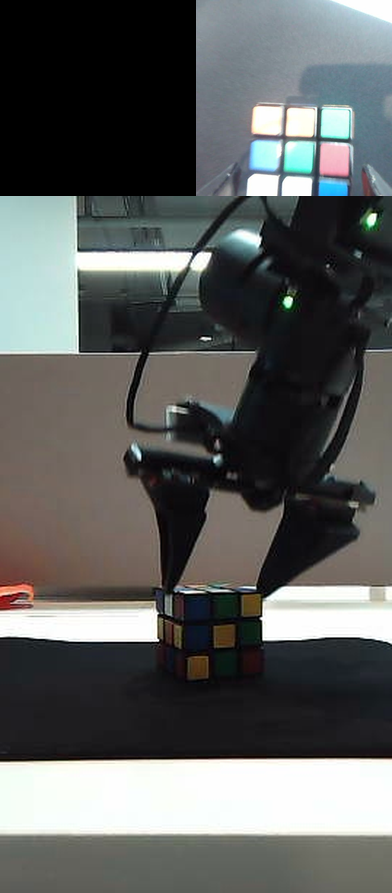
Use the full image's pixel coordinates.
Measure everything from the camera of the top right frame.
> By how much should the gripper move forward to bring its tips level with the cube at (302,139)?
12mm
